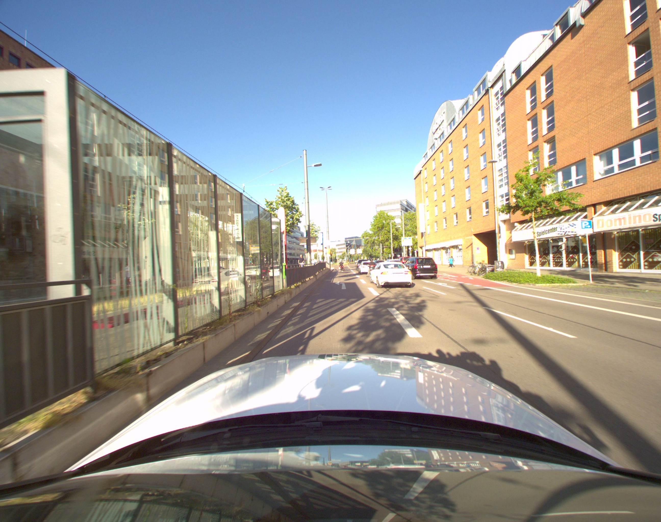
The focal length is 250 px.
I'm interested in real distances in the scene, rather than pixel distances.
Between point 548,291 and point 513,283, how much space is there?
4.10 meters

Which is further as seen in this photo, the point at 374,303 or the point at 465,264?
the point at 465,264

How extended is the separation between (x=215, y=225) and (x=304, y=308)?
4413mm

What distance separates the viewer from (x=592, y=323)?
5.72 m

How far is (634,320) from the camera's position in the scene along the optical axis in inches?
234

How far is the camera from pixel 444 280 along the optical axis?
59.8 feet

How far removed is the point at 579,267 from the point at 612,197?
19.1 ft

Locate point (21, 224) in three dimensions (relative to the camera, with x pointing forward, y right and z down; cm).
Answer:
(3350, -4243, -466)

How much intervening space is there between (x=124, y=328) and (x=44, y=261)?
31965 millimetres

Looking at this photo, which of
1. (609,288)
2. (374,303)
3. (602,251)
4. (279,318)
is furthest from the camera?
(602,251)

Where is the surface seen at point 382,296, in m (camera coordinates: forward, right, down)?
(10.52, 2.03, 1.56)

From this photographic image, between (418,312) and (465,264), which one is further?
(465,264)

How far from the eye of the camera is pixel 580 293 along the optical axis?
10647mm

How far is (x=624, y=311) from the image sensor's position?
273 inches

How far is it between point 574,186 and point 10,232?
49.4 m

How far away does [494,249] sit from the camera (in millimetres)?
32183

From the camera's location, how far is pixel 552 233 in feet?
64.5

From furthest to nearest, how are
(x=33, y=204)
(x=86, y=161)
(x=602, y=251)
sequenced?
(x=33, y=204) → (x=602, y=251) → (x=86, y=161)

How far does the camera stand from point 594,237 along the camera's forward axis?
17.9m

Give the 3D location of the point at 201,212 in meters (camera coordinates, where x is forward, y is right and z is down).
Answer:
(4.03, -2.18, -0.75)

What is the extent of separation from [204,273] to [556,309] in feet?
30.8

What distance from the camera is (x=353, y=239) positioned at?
48934 mm

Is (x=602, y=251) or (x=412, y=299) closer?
(x=412, y=299)
